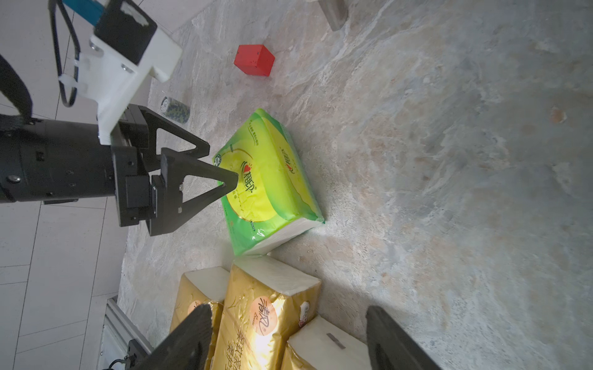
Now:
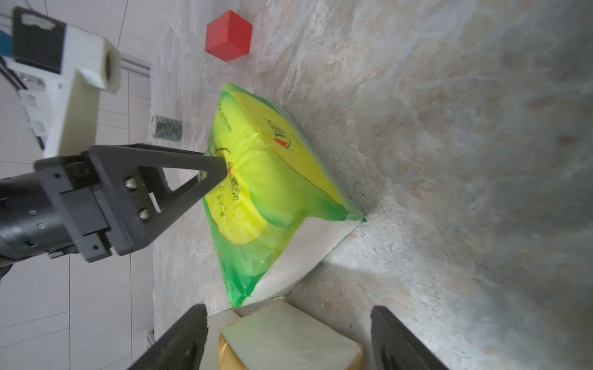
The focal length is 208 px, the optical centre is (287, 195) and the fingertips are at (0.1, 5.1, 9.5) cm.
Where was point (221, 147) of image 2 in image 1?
[243, 149]
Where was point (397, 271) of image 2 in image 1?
[347, 236]
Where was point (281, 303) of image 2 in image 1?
[269, 257]
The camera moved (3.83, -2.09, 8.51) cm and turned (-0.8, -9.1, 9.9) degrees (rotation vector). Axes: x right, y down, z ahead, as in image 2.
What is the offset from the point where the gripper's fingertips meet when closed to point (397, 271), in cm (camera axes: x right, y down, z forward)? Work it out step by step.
Same point in image 1: (347, 236)
Lens distortion: small
Without the rotation = (347, 236) rotated by (0.8, 9.1, -9.9) degrees = (391, 221)
Parallax in y = 221 - 271 = -50 px
Pixels from centre = 221 - 195 = 26 px
Depth = (focal length * move down - pixels from centre * move ahead) / parallax = (208 * (-2.09) - 26 * 8.51) / (-50) = (-434.72 - 221.26) / (-50) = -655.98 / (-50) = 13.1 cm
Right of the camera ~ 7.0 cm
Down from the camera ~ 4.5 cm
From the fingertips = (right, down, depth) - fingertips = (7.0, 4.5, 13.1) - (0.1, 5.1, 9.5) = (6.9, -0.6, 3.6) cm
Would the fingertips close on that exact spot? no
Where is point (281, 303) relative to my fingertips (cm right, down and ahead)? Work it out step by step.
Same point in image 1: (269, 257)
Lens distortion: small
Without the rotation = (269, 257) rotated by (0.8, 9.1, -9.9) degrees = (313, 253)
Parallax in y = 253 - 303 = -50 px
Pixels from centre = 253 - 195 = 58 px
Depth = (focal length * move down - pixels from centre * move ahead) / parallax = (208 * (-2.09) - 58 * 8.51) / (-50) = (-434.72 - 493.58) / (-50) = -928.3 / (-50) = 18.6 cm
Right of the camera ~ -0.5 cm
Down from the camera ~ 9.0 cm
From the fingertips = (right, down, depth) - fingertips = (-0.5, 9.0, 18.6) - (0.1, 5.1, 9.5) = (-0.6, 3.9, 9.1) cm
Would the fingertips close on that exact spot? no
